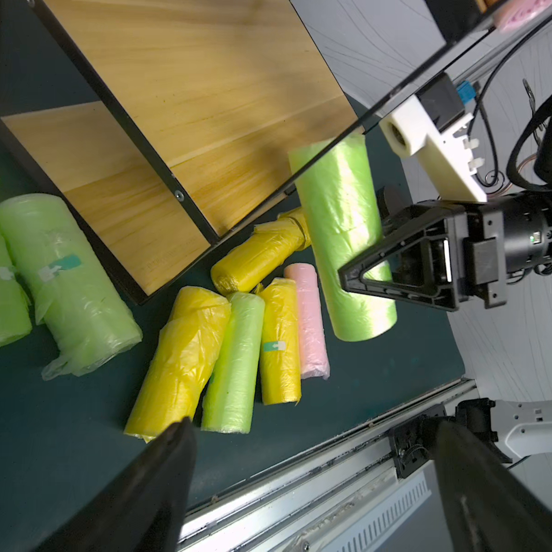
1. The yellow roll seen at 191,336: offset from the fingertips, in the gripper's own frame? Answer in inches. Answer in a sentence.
The gripper should go 4.7 in left, 4.0 in down and 6.8 in forward.
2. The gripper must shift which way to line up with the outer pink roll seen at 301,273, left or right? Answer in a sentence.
In the photo, the outer pink roll seen at 301,273 is found to the left of the gripper.
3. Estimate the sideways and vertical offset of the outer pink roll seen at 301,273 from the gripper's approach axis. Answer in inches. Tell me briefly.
Go 0.8 in left and 4.7 in down.
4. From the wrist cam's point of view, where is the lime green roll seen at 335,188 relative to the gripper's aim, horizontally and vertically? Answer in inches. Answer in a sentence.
To point right at the lime green roll seen at 335,188, I need to shift 0.5 in right and 1.6 in up.
